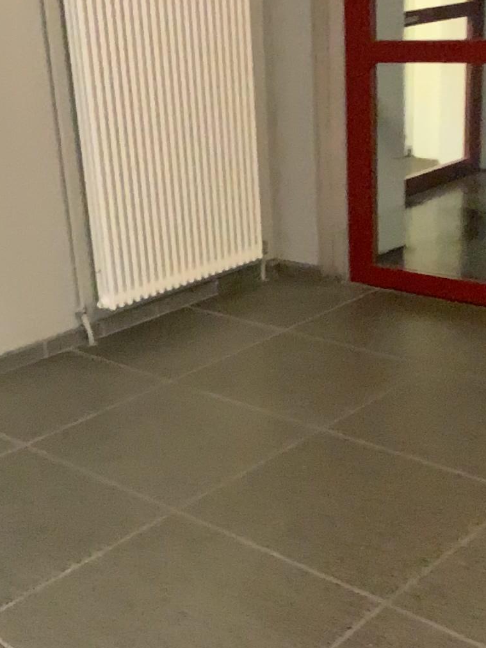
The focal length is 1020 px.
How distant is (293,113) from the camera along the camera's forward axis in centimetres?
473

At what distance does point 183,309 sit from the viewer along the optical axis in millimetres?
4575

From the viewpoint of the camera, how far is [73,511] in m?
2.95

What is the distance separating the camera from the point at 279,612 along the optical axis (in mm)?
2433

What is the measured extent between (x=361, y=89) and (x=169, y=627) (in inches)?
117

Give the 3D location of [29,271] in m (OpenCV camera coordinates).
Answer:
(-0.85, -0.21, 4.09)

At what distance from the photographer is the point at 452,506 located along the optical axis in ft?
9.35

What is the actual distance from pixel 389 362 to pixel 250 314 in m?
0.84

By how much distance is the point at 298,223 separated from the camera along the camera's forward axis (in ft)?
16.2

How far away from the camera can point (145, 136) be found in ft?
13.9

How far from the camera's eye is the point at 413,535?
272 cm

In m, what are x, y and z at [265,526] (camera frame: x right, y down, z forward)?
(0.06, 0.56, 2.82)

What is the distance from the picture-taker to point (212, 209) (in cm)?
464

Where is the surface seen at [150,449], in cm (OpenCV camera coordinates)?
(-30, 41, 331)
